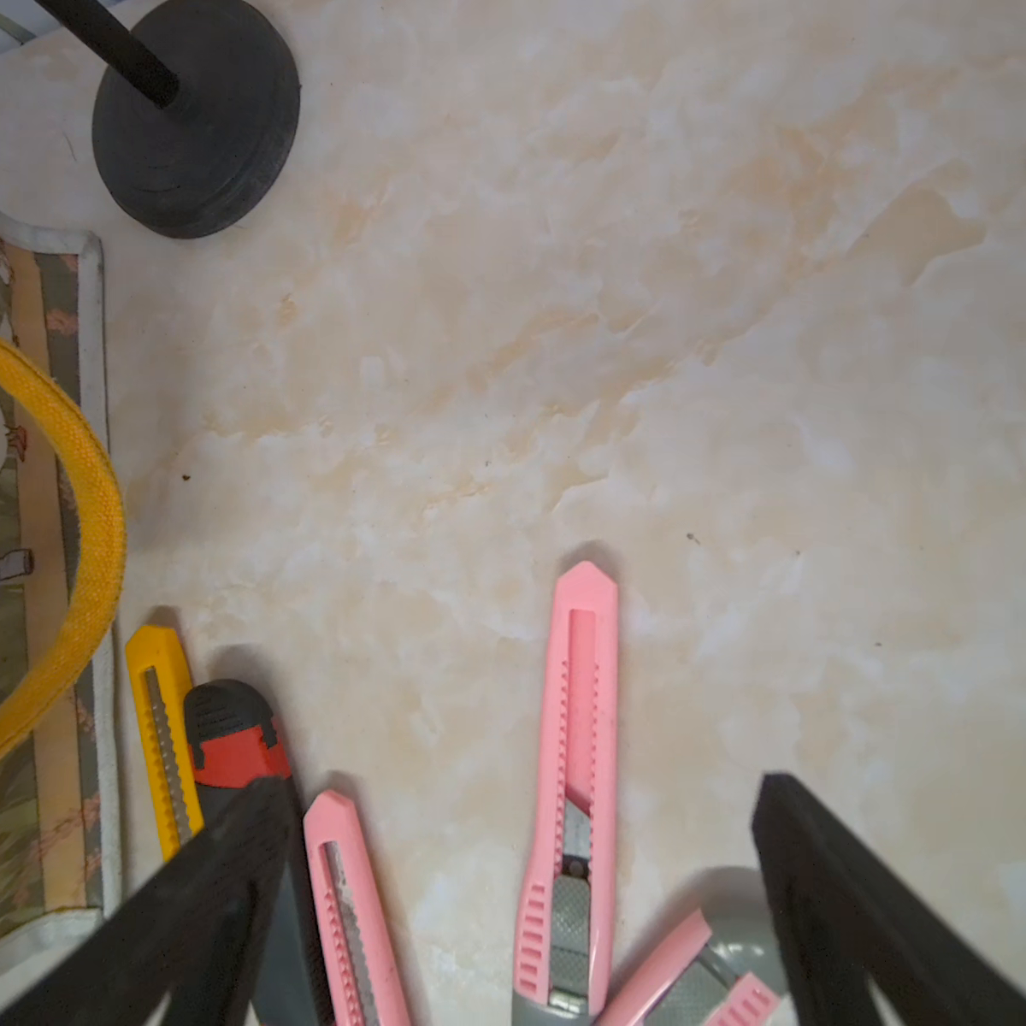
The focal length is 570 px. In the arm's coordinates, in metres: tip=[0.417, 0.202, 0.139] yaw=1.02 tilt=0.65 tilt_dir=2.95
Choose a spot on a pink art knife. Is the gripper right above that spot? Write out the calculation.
Pink art knife: pixel (575, 710)
Going straight down, the gripper lands at: (606, 691)
Error right in the image: about -0.012 m
Error up in the image: about -0.007 m
Image right, in the arm's axes = (cos(yaw), sin(yaw)) = (cos(1.02), sin(1.02)) = (0.523, 0.852)
Image up, in the arm's axes = (-sin(yaw), cos(yaw)) = (-0.852, 0.523)
Move = error right * image right + error up * image up = -0.012 * (0.523, 0.852) + (-0.007) * (-0.852, 0.523) = (0.000, -0.014) m
Goal = tip + move = (0.417, 0.202) + (0.000, -0.014) = (0.417, 0.188) m
Length of the move = sqrt(0.000^2 + (-0.014)^2) = 0.014 m
Lined up (within 0.02 m)? 0.014 < 0.02, so yes
